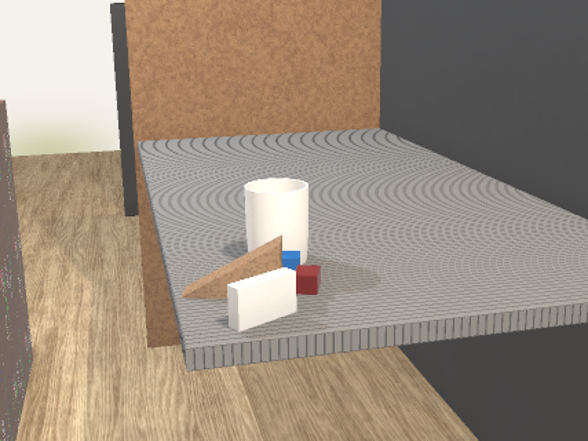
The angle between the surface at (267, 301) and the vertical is 0°.
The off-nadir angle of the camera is 74°.
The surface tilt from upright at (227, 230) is 90°.
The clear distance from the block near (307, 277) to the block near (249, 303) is 0.044 m.
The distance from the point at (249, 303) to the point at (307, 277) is 0.124 m.
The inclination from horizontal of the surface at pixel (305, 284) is 90°.
